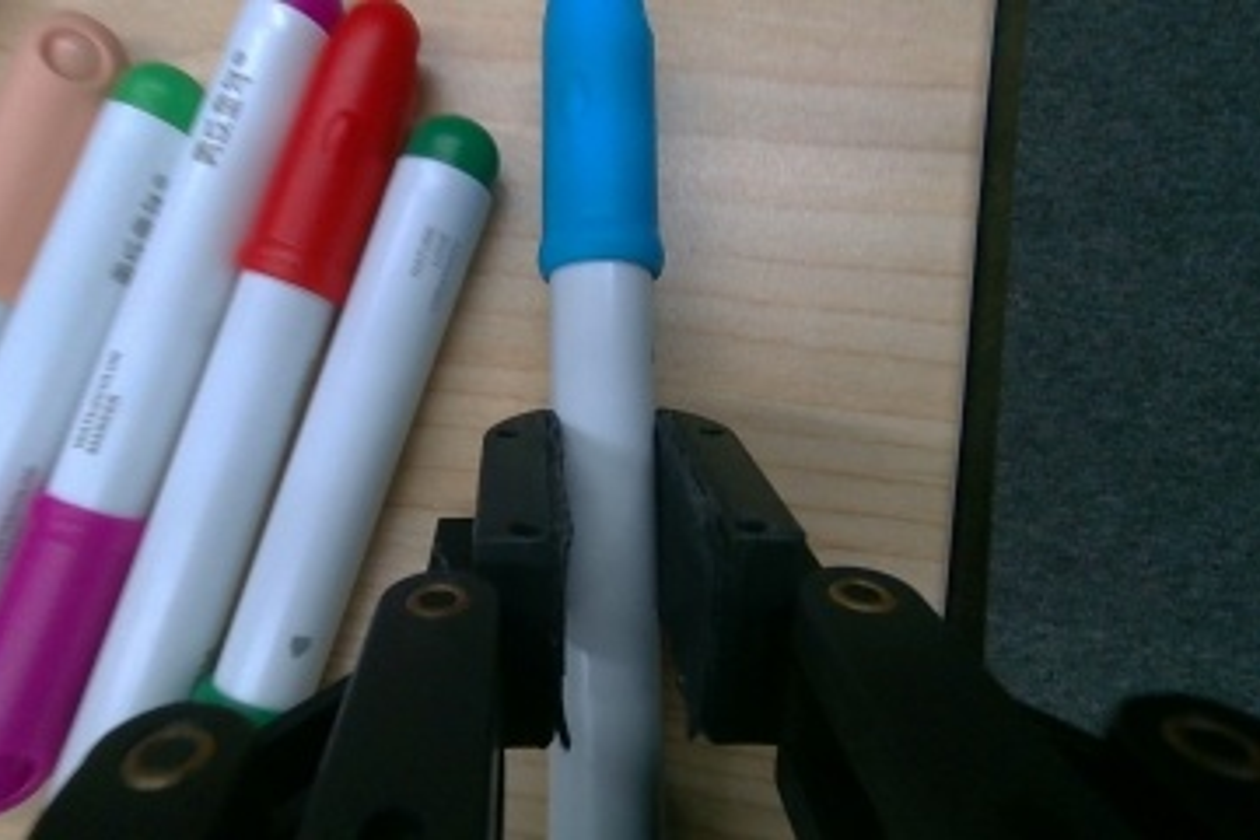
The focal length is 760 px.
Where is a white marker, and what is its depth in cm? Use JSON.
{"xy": [432, 211], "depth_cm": 11.0}
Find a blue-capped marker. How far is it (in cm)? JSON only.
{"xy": [596, 243], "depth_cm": 8.6}
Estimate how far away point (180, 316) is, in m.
0.11
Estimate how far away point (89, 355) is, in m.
0.12
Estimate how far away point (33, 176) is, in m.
0.12
